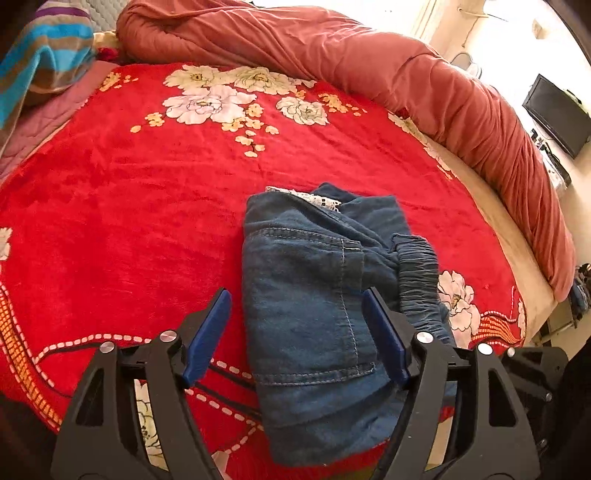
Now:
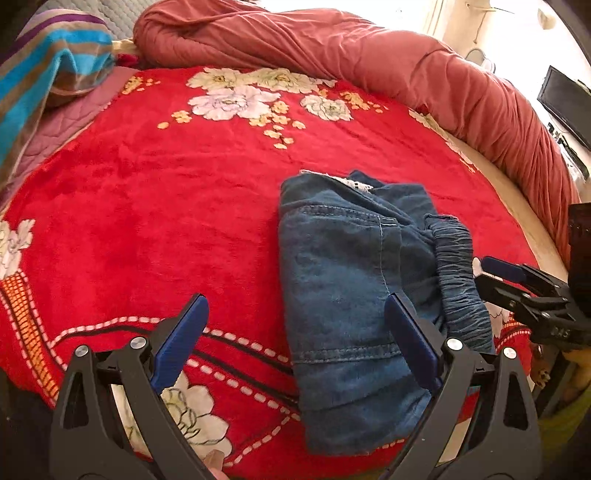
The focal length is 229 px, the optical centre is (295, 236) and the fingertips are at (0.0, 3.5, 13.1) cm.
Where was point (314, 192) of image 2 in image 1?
[279, 212]
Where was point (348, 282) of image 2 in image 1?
[308, 309]
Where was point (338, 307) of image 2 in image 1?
[297, 334]
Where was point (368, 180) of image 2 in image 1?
[338, 192]
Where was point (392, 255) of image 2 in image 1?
[353, 281]
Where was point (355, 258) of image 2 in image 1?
[316, 284]
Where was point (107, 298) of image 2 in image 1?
[80, 315]
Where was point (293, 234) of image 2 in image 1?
[255, 258]
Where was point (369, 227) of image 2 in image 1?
[331, 252]
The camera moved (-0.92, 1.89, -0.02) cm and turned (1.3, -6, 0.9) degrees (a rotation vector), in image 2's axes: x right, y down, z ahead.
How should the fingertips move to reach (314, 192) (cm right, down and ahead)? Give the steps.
Match in image 1: (279, 212)
Lens distortion: small
Corrected for the turn = (279, 212) rotated by (-1.3, 6, -0.9) degrees = (303, 217)
Parallax in y = 217 - 192 = 25 px
Pixels from centre = 217 - 236 = -19 px
Depth = (focal length * move down - pixels from centre * move ahead) / parallax = (229 * 1.89 - (-19) * (-0.02)) / 25 = (432.81 - 0.38) / 25 = 432.43 / 25 = 17.3 cm
Right of the camera = (x - centre x) * depth / focal length = (314 - 295) * 17.3 / 229 = 1.4 cm
Down from the camera = (y - centre y) * depth / focal length = (192 - 236) * 17.3 / 229 = -3.3 cm
Offset = (right, down, depth) - fingertips = (1.4, -3.3, 17.3) - (0.0, 3.5, 13.1) = (1.4, -6.8, 4.2) cm
Between the fingers? no
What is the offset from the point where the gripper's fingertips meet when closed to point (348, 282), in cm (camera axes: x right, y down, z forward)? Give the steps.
Match in image 1: (308, 309)
Lens distortion: small
Corrected for the turn = (308, 309) rotated by (-1.3, 6, -0.9) degrees = (334, 315)
Parallax in y = 315 - 282 = 33 px
Pixels from centre = 315 - 236 = 79 px
Depth = (focal length * move down - pixels from centre * move ahead) / parallax = (229 * 1.89 - 79 * (-0.02)) / 33 = (432.81 - (-1.58)) / 33 = 434.39 / 33 = 13.2 cm
Right of the camera: about 3.2 cm
Down from the camera: about 2.7 cm
Offset = (right, down, depth) - fingertips = (3.2, 2.7, 13.2) - (0.0, 3.5, 13.1) = (3.2, -0.8, 0.1) cm
Between the fingers? maybe
